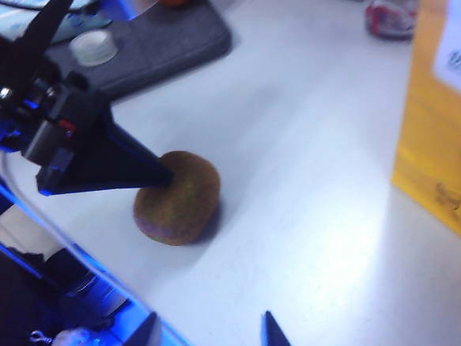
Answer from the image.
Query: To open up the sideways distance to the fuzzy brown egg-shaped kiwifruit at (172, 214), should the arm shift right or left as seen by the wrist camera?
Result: right
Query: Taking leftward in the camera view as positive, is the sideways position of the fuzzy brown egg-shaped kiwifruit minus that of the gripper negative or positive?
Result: positive
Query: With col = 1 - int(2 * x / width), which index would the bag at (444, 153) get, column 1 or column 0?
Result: column 0
